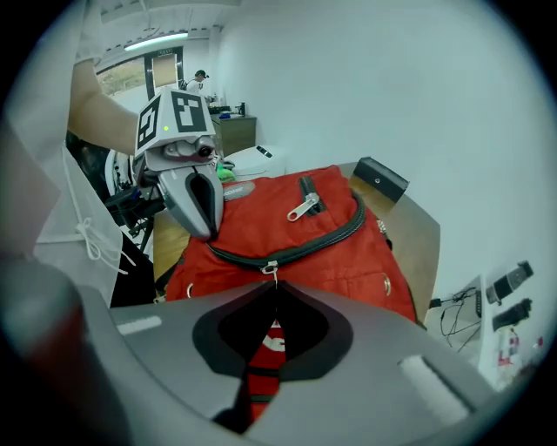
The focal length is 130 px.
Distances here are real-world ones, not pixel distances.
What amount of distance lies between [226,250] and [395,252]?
0.416m

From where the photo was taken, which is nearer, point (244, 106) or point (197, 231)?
point (197, 231)

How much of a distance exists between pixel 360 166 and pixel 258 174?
817 millimetres

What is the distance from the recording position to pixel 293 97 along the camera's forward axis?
848mm

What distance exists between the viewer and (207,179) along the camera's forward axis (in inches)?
7.24

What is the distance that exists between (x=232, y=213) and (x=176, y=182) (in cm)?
8.9

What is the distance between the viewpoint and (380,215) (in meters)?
0.384

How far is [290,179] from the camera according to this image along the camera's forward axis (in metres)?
0.217

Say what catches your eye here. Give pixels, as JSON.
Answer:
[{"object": "black main zipper", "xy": [335, 233]}]

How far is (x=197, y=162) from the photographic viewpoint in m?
0.169

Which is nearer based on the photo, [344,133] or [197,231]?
[197,231]

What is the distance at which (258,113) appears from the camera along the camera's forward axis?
1.329 meters

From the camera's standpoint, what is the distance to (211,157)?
0.604ft

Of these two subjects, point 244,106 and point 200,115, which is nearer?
point 200,115

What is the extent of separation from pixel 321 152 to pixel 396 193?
0.618 meters

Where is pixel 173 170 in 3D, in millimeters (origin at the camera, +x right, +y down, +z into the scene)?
(-134, -63, 136)

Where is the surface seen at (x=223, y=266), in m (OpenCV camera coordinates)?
(-0.069, 0.058, 0.150)

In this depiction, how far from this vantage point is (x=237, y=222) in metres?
0.182
